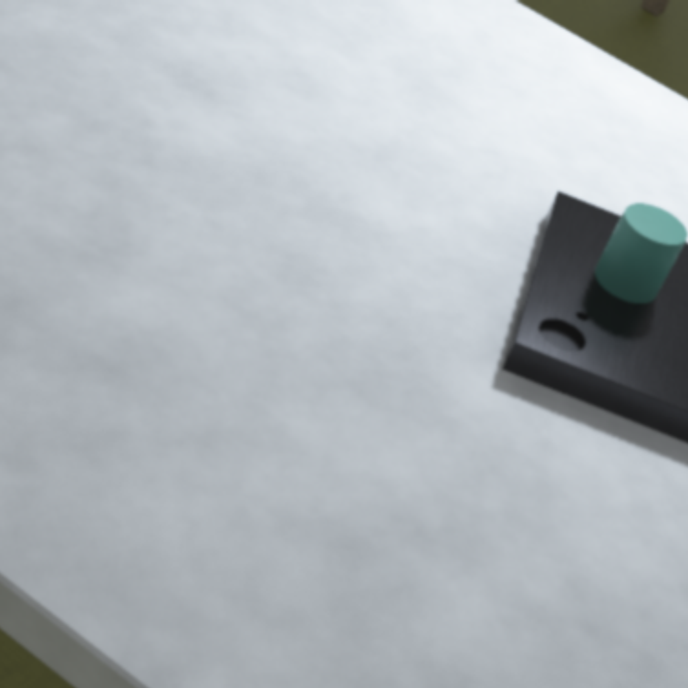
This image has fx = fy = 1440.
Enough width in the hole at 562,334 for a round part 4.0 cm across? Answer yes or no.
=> no
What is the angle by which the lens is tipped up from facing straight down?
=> 53 deg
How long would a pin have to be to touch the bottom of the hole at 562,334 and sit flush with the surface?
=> 0.6 cm
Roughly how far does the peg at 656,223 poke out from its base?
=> 4.3 cm
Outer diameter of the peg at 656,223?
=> 3.9 cm
